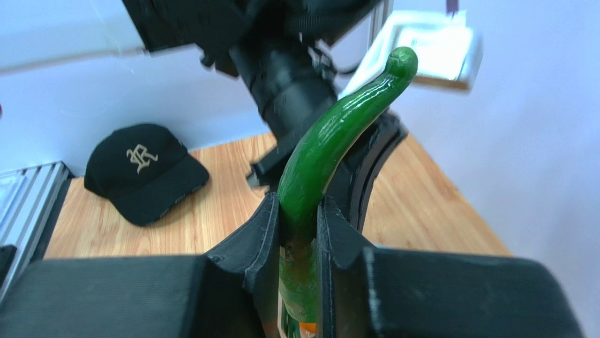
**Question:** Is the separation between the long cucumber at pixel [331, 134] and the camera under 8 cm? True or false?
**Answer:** False.

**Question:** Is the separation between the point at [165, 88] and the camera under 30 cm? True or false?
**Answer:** False.

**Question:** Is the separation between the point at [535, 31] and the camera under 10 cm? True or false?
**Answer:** False.

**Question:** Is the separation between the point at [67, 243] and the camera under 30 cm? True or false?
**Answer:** False.

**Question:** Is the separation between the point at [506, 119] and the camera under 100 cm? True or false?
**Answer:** True.

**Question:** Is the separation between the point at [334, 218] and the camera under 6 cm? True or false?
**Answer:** False.

